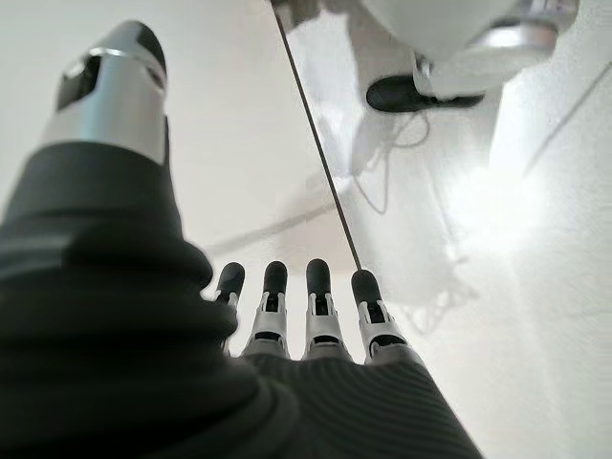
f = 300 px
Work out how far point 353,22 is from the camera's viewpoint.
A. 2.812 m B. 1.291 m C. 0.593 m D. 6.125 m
C.
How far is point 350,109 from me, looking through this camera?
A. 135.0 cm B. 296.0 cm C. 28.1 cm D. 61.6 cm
D.
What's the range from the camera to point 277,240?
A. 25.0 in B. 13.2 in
B.
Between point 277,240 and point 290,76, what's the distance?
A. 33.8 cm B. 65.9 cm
A.
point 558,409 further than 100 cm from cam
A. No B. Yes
A.
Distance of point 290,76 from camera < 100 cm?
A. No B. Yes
B.
